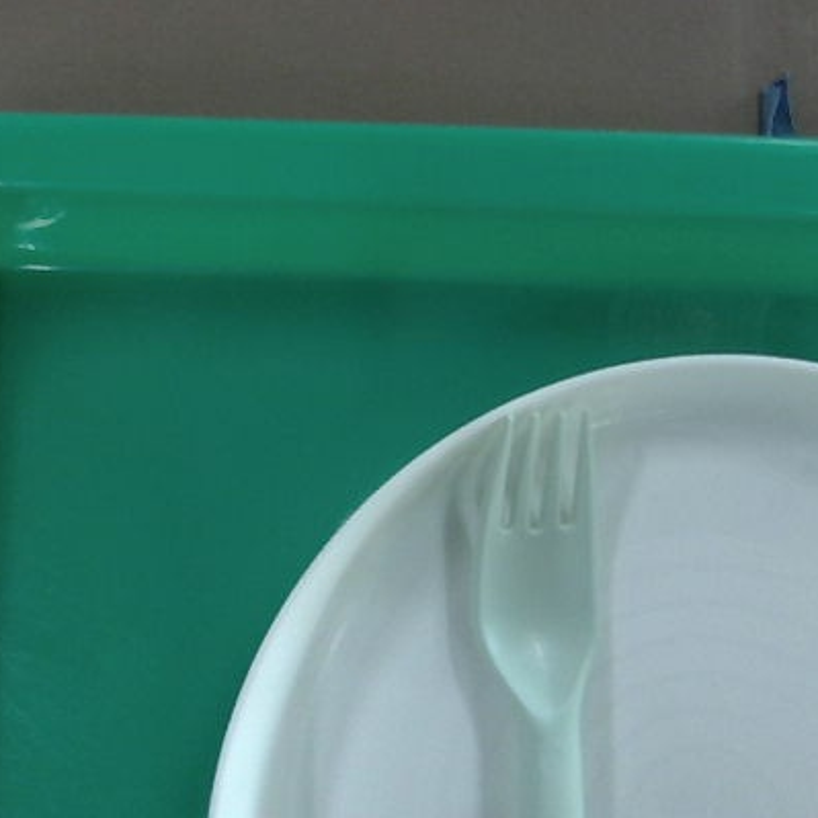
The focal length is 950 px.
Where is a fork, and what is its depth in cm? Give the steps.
Pixel: (538, 570)
Edge pixels: (478, 614), (595, 614)
Span in pixels = 595 − 478 = 117 px
Real span ≈ 2.2 cm
Distance = focal length × real span / span in pixels = 950 × 2.2 / 117 = 17.9 cm
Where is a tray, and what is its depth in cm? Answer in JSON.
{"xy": [109, 361], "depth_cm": 19.2}
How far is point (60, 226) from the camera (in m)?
0.180
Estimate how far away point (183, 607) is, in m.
0.189
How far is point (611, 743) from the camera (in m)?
0.183
